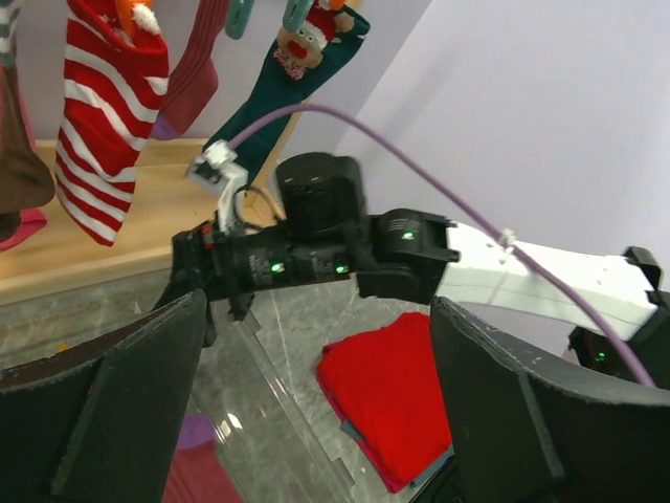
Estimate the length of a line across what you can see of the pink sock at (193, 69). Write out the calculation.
Actual size: about 5.9 cm
Edges: (177, 64), (217, 77)
Apparent size = sqrt((217 - 177)^2 + (77 - 64)^2) = 42 px
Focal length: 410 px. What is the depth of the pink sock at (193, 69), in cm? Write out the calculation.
Depth = focal length * actual size / apparent size = 410 * 5.9 / 42 = 57.6 cm
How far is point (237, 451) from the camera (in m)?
0.51
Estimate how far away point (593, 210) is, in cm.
72.7
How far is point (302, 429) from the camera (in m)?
0.57
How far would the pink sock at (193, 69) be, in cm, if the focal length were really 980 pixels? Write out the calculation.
Depth = focal length * actual size / apparent size = 980 * 5.9 / 42 = 137.7 cm
